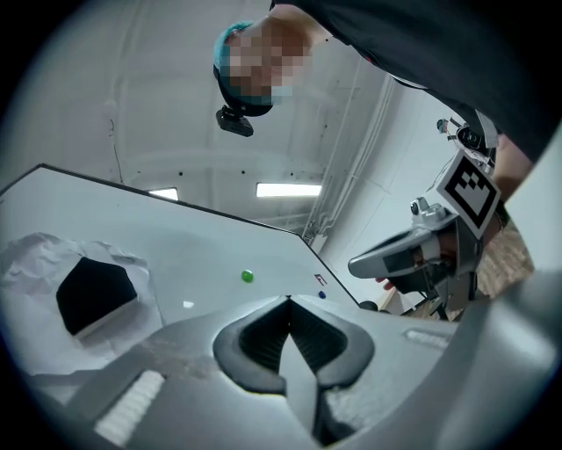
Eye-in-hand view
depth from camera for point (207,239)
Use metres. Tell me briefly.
Relative to the camera, point (207,239) sits at a depth of 0.326 metres.
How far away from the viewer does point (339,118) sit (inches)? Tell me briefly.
Along the camera's viewing axis, point (339,118) is 97.1 inches out.
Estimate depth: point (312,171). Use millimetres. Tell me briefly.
The distance from the camera to point (312,171) is 3005 millimetres.
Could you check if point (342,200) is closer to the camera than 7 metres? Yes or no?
Yes.
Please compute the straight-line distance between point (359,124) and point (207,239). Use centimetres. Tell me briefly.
As the crow flies, point (359,124) to point (207,239) is 351.2 centimetres.
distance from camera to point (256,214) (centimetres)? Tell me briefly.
From the lens, point (256,214) is about 298.5 centimetres away.
